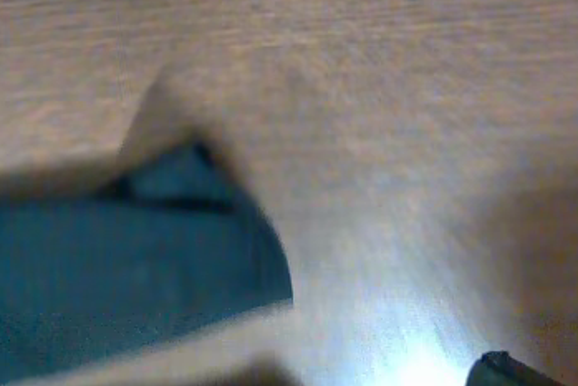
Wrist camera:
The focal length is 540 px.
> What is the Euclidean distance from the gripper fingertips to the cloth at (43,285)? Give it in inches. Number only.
4.8
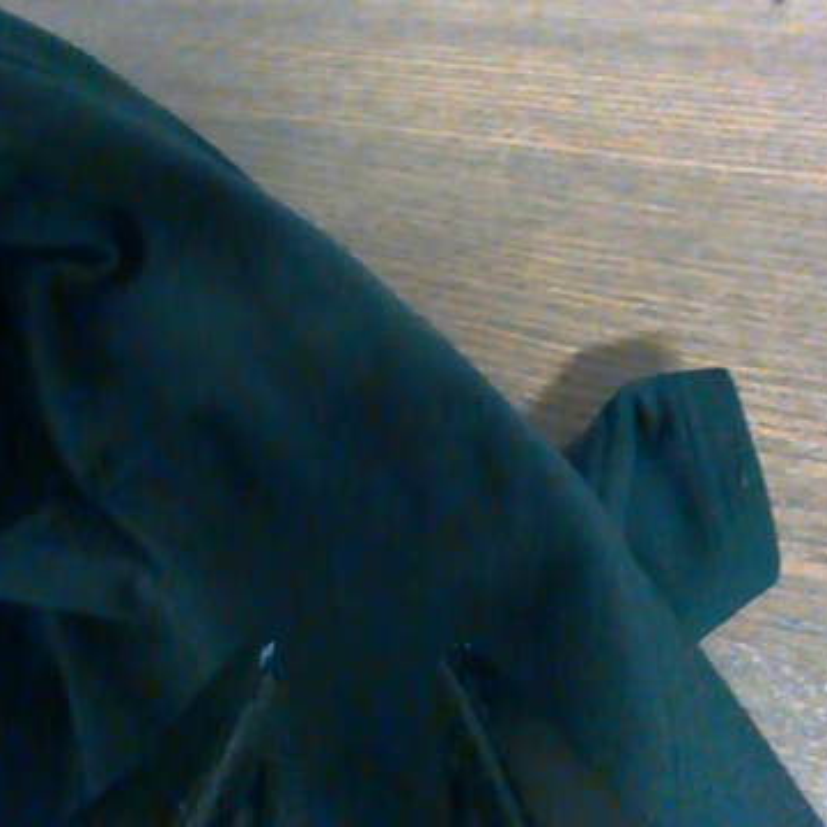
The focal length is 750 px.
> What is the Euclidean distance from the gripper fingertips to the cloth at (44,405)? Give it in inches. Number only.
4.0
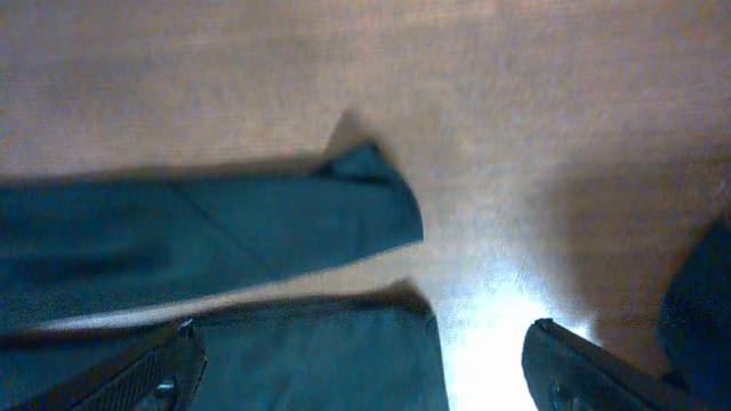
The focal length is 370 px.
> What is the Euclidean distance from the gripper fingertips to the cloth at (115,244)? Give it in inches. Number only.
8.7
